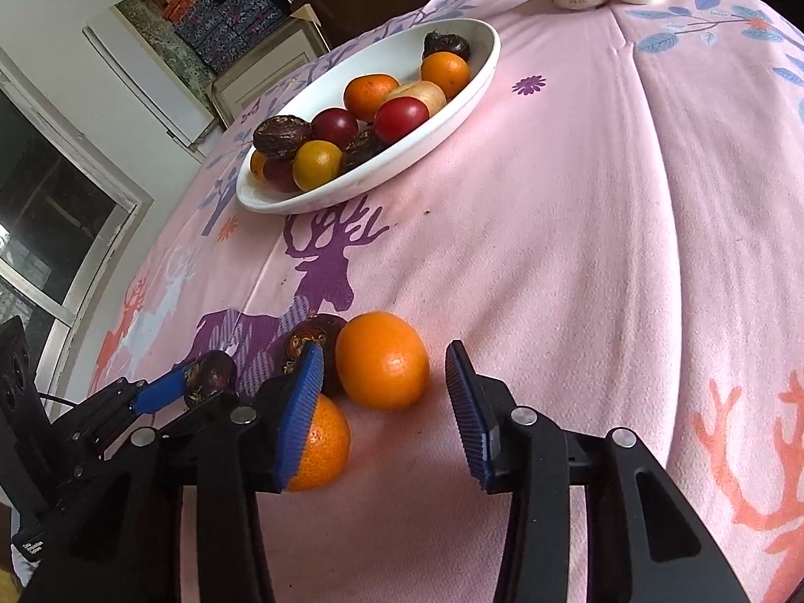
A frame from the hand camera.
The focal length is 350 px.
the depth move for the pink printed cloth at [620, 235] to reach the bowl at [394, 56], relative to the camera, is farther
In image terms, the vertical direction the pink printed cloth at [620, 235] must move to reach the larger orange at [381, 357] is down.
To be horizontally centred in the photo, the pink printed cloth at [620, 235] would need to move left.
